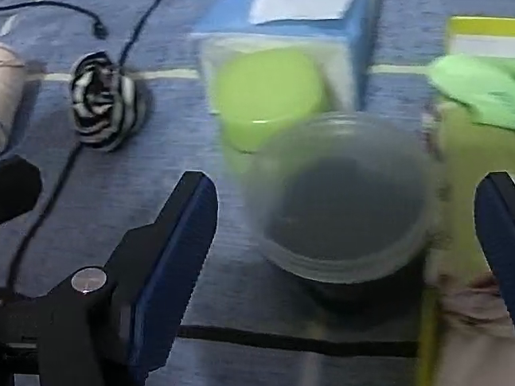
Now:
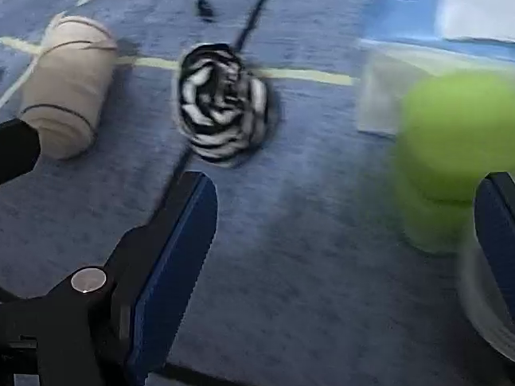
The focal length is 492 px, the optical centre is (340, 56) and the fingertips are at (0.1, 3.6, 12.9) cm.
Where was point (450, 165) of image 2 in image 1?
[247, 123]
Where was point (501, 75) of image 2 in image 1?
[301, 48]
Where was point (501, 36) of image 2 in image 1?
[295, 15]
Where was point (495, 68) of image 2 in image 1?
[297, 43]
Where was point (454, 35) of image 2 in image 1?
[261, 20]
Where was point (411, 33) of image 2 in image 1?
[229, 23]
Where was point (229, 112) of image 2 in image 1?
[105, 105]
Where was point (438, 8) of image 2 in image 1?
[253, 0]
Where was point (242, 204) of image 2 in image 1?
[116, 179]
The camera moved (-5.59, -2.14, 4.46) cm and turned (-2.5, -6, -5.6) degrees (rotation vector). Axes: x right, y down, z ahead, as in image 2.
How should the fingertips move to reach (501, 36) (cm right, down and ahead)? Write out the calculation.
Match in image 1: (295, 15)
Lens distortion: small
With the camera's turn undone = (295, 15) rotated by (2.5, 6, 5.6) degrees = (352, -8)
Disparity in x = 352 − 501 = -149 px
Pixels from centre = 352 − 340 = 12 px
Depth = (focal length × move right − pixels from centre × move ahead) / disparity = (492 × (-5.59) − 12 × 4.46) / (-149) = (-2750.28 − 53.52) / (-149) = -2803.8 / (-149) = 18.8 cm
Right of the camera ≈ 6.4 cm
Down from the camera ≈ -0.8 cm
Offset = (right, down, depth) − fingertips = (6.4, -0.8, 18.8) − (0.1, 3.6, 12.9) = (6.3, -4.4, 5.9) cm
Would closing now pinch that exact spot? no
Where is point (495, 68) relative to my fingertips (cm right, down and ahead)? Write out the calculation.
Match in image 1: (297, 43)
Lens distortion: small
With the camera's turn undone = (297, 43) rotated by (2.5, 6, 5.6) degrees = (351, 20)
Disparity in x = 351 − 495 = -144 px
Pixels from centre = 351 − 340 = 11 px
Depth = (focal length × move right − pixels from centre × move ahead) / disparity = (492 × (-5.59) − 11 × 4.46) / (-144) = (-2750.28 − 49.06) / (-144) = -2799.34 / (-144) = 19.4 cm
Right of the camera ≈ 6.3 cm
Down from the camera ≈ 0.5 cm
Offset = (right, down, depth) − fingertips = (6.3, 0.5, 19.4) − (0.1, 3.6, 12.9) = (6.2, -3.1, 6.5) cm
Would closing now pinch that exact spot? no
